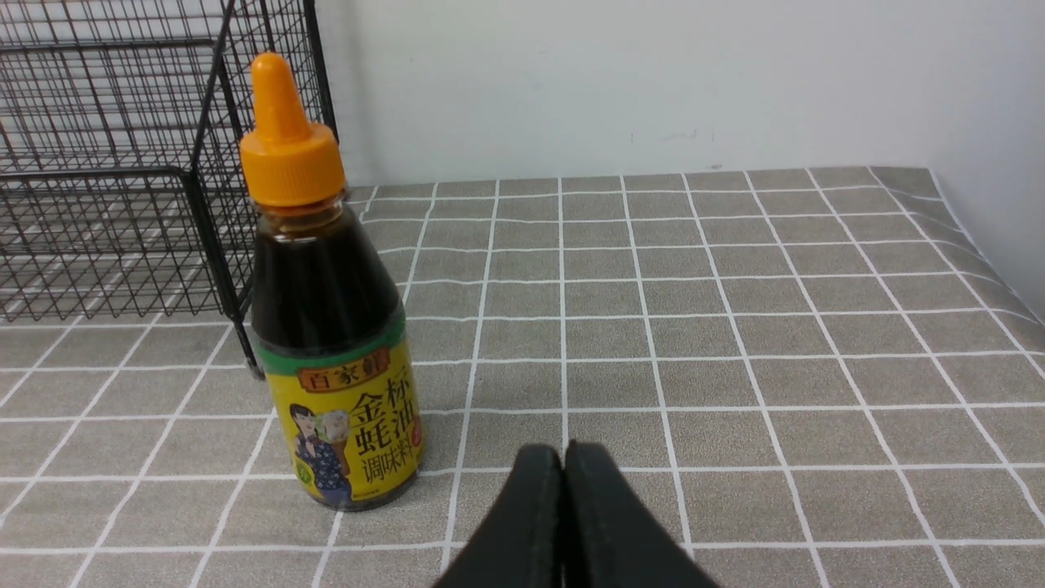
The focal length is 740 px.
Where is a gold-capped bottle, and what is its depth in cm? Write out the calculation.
Location: (328, 323)
Edge pixels: (253, 294), (383, 267)
Size in pixels = √((383 − 253)² + (294 − 267)²) = 133 px
True size ≈ 4.7 cm
Distance from the camera = focal length × true size ÷ size in pixels = 740 × 4.7 ÷ 133 = 26.2 cm
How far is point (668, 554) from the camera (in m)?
0.082
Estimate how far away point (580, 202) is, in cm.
56.6
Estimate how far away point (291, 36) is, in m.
0.510
